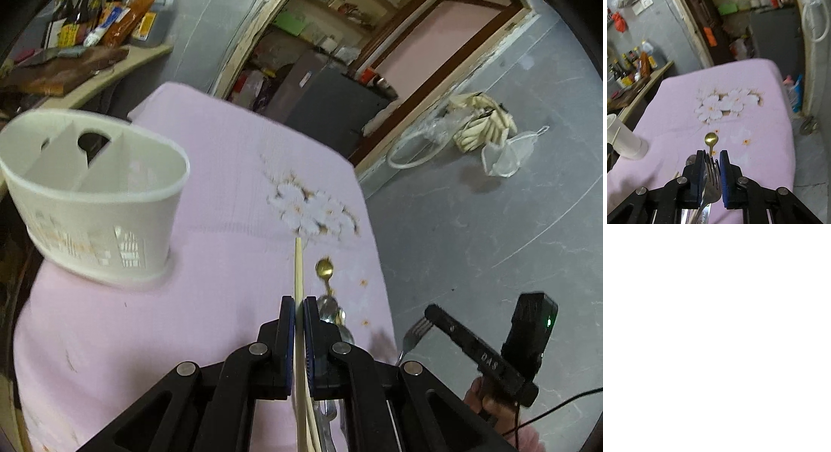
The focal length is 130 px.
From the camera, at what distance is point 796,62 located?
104.2 centimetres

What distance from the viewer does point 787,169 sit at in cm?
18.4

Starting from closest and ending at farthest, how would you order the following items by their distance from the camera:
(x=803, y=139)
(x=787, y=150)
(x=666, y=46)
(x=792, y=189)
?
(x=792, y=189), (x=787, y=150), (x=666, y=46), (x=803, y=139)

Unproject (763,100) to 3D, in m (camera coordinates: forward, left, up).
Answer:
(0.310, -0.106, 0.028)

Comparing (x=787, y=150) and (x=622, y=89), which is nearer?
(x=787, y=150)

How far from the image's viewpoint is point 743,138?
0.811 ft

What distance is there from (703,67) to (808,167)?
3.423 feet

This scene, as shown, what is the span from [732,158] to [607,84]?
1.15 m

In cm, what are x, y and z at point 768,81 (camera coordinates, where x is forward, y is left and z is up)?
(35.1, -14.0, 8.5)

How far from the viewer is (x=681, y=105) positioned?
1.353 feet

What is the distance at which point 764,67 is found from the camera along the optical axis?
1.324ft

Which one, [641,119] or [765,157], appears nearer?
[765,157]

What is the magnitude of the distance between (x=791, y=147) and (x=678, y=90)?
1.383ft

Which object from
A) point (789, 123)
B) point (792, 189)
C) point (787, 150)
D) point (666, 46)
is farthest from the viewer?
point (666, 46)

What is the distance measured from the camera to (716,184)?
0.11 m

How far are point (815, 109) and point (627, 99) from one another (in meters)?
1.32

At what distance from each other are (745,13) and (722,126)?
1914mm

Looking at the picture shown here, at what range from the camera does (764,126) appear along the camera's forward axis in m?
0.25

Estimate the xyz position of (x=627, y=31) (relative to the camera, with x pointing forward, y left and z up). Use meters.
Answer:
(0.711, 0.685, 0.646)

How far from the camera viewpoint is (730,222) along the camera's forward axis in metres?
0.15

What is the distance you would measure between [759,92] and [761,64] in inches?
5.66

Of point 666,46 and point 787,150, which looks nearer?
point 787,150

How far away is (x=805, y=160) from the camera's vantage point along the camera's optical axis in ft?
2.56
